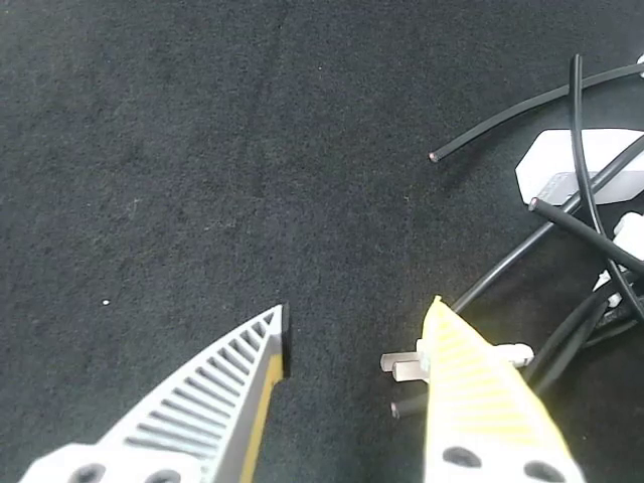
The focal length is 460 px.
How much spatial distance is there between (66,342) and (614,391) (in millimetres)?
205

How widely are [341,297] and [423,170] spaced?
7.1 centimetres

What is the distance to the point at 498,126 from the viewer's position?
21.8 cm

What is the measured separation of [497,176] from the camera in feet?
0.675

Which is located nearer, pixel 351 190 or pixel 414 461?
pixel 414 461

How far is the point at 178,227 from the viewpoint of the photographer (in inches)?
7.85

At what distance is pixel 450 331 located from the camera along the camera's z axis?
11.6 centimetres

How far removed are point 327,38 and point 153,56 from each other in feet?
0.307

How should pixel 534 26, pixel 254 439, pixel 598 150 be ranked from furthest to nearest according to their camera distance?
pixel 534 26 → pixel 598 150 → pixel 254 439

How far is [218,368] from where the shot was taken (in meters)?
0.101

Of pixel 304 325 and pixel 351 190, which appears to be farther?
pixel 351 190

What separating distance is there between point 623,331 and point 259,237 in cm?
14.6

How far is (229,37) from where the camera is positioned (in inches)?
9.85

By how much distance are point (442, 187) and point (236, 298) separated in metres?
0.102

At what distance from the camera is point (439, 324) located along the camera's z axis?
0.120 meters

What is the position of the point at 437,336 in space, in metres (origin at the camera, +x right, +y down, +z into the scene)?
(0.032, 0.025, 0.116)

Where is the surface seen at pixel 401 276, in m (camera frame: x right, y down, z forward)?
(0.037, 0.016, 0.186)

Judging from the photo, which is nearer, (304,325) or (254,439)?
(254,439)

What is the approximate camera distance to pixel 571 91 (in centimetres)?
21.7

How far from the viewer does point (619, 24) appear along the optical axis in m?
0.246

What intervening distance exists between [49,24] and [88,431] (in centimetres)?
22.3

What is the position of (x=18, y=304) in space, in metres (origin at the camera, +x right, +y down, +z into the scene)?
(-0.119, 0.027, 0.187)

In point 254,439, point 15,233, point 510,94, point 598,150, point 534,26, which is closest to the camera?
point 254,439
